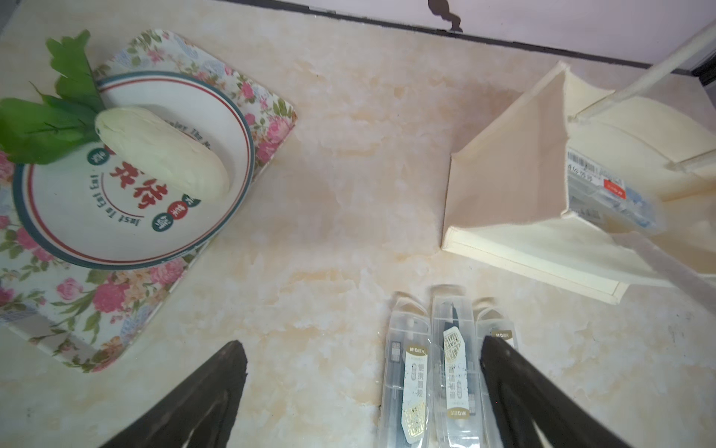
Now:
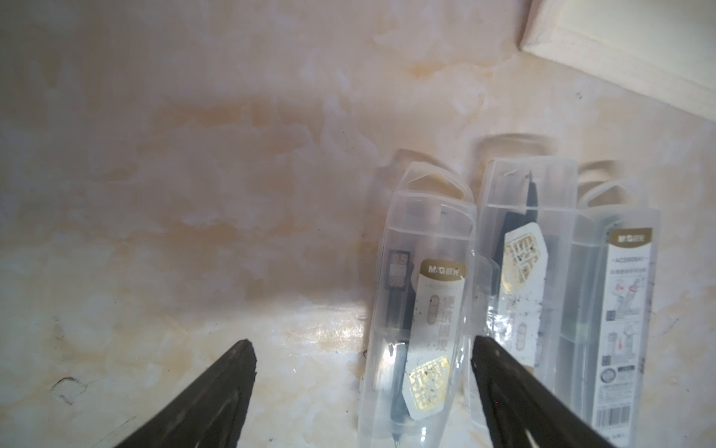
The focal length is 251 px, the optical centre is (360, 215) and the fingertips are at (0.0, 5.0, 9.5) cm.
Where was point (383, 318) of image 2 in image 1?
[389, 379]
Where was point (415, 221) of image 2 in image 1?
[402, 325]
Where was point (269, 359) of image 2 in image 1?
[327, 409]
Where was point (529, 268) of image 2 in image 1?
[457, 350]
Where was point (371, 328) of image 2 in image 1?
[383, 387]
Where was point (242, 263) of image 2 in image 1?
[319, 348]
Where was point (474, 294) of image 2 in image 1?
[433, 365]
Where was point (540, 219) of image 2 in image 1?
[460, 325]
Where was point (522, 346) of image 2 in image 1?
[460, 395]
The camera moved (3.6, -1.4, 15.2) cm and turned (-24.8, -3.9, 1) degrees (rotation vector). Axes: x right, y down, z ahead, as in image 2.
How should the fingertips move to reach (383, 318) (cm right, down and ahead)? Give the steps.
Same point in image 1: (389, 379)
Lens distortion: small, but non-square pixels can throw off triangulation
Estimated depth ≈ 11.7 cm
Right of the camera ≈ 1.1 cm
Down from the camera ≈ 4.5 cm
From the fingertips = (right, down, depth) − fingertips = (1.1, 4.5, 11.7) − (0.0, 5.0, 9.5) = (1.1, -0.5, 2.2) cm
Between the fingers? no
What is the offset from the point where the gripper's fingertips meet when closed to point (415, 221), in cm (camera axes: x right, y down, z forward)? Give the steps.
Same point in image 1: (402, 325)
Lens distortion: small, but non-square pixels can throw off triangulation
Estimated depth ≈ 11.2 cm
Right of the camera = (x − centre x) × depth ÷ focal length = (415 − 360) × 11.2 ÷ 251 = 2.5 cm
Down from the camera = (y − centre y) × depth ÷ focal length = (221 − 215) × 11.2 ÷ 251 = 0.3 cm
From the fingertips = (right, down, depth) − fingertips = (2.5, 0.3, 11.2) − (0.0, 5.0, 9.5) = (2.5, -4.7, 1.7) cm
Between the fingers? no
